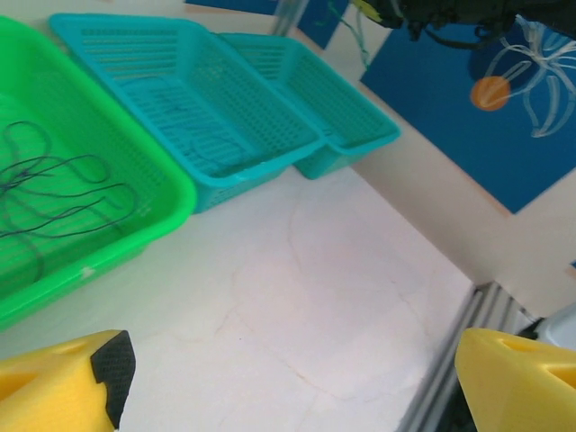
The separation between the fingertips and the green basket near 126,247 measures 25.0 cm.
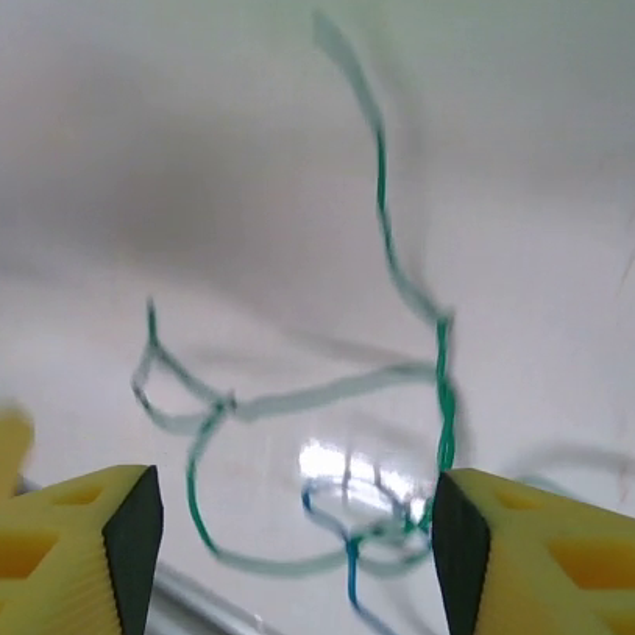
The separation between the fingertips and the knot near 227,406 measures 21.0 cm.
